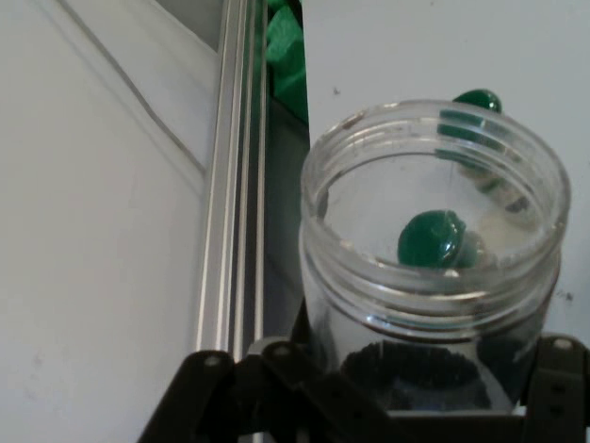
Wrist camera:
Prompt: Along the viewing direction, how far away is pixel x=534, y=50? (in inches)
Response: 17.6 in

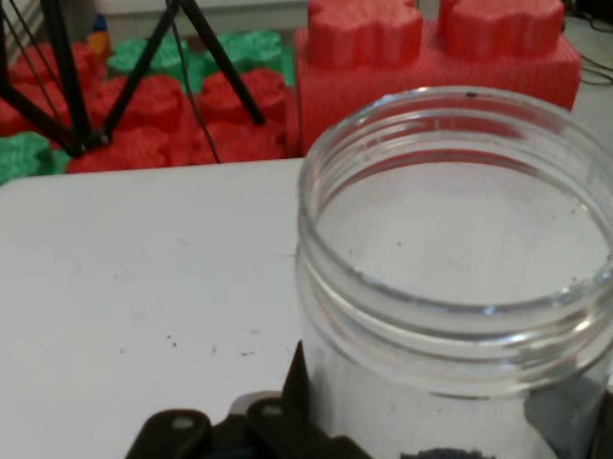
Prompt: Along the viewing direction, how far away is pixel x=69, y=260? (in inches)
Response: 25.6 in

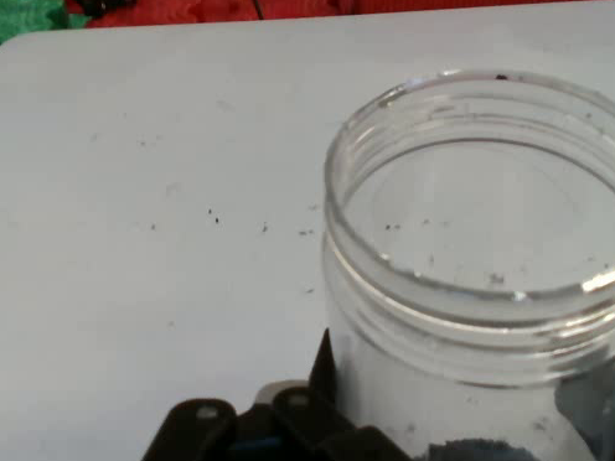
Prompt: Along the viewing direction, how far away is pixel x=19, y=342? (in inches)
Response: 15.9 in

